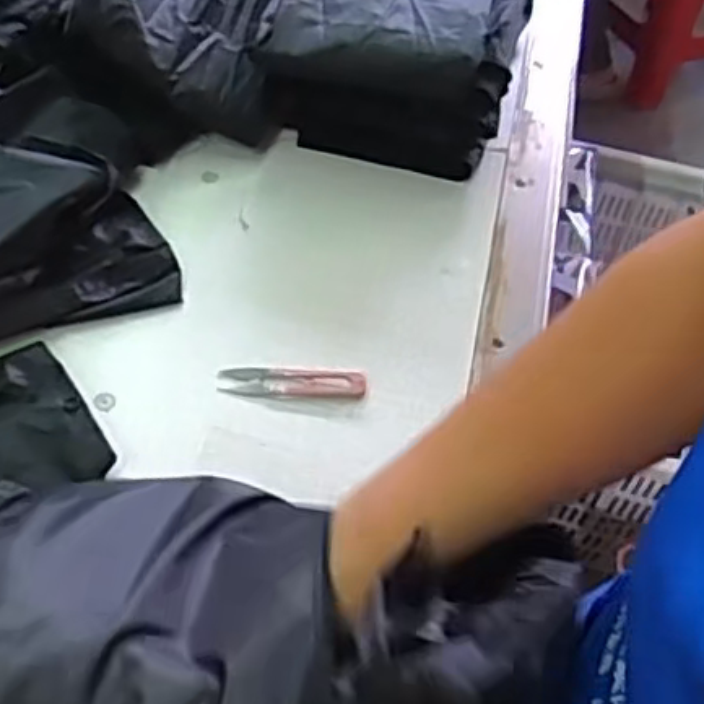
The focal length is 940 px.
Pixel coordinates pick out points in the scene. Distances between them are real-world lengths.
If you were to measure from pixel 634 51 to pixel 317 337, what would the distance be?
211.6 cm

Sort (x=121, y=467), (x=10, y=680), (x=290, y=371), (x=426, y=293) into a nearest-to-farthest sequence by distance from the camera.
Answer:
(x=10, y=680), (x=121, y=467), (x=290, y=371), (x=426, y=293)

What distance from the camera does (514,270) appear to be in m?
0.774

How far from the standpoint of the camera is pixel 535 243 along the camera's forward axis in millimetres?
792

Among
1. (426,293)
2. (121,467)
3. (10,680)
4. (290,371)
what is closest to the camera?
(10,680)

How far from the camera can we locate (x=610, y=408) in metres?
0.417

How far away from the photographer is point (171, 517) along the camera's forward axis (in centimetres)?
51.0

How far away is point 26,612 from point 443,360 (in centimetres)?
36.4

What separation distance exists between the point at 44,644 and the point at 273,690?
10.4 cm

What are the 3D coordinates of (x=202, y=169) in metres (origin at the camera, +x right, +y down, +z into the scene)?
(-0.132, -0.160, 0.808)

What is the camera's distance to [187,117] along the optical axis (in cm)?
80.0

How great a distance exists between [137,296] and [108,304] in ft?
0.075

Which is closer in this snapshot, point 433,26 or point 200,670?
point 200,670

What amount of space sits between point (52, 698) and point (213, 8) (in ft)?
2.063

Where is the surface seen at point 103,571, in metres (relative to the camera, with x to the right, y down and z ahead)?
(-0.120, 0.104, 0.462)

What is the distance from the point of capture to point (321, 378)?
2.241ft

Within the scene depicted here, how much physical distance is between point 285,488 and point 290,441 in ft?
0.112

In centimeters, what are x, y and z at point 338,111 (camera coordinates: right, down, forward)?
(-1.2, -21.5, 82.2)

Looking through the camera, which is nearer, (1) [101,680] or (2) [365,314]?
(1) [101,680]

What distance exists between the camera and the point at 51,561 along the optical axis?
462 millimetres

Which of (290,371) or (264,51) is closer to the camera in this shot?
(290,371)

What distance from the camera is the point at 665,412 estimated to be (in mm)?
414

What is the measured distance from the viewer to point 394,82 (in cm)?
78.2
